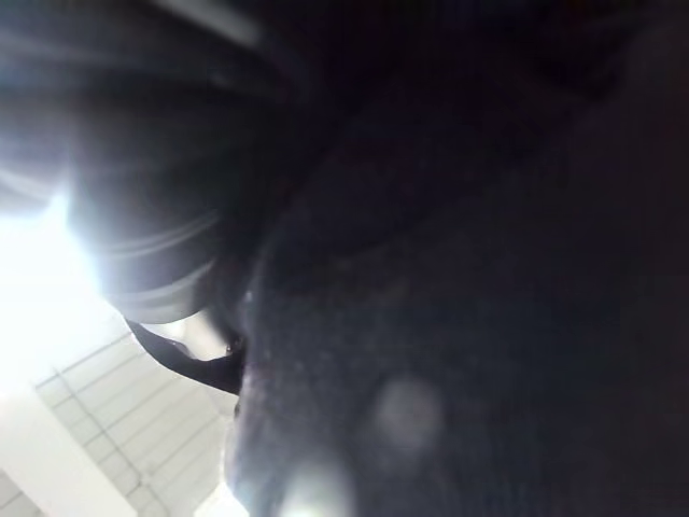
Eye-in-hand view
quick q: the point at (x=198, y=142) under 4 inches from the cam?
yes

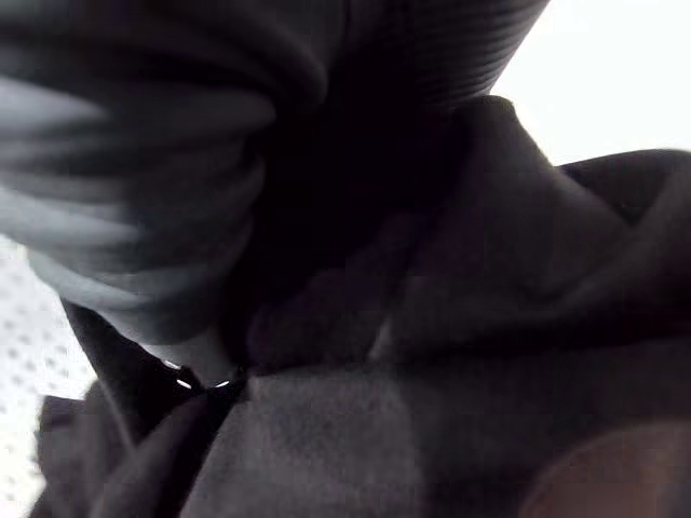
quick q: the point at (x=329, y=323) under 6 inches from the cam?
yes

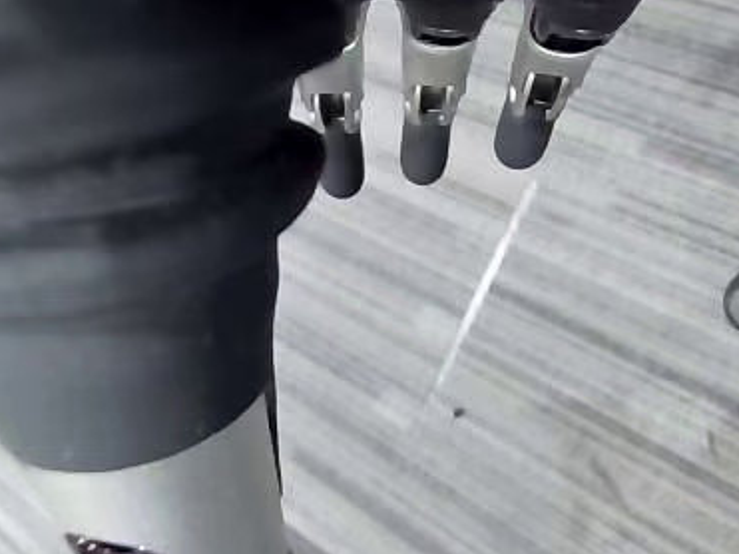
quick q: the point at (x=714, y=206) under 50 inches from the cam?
yes

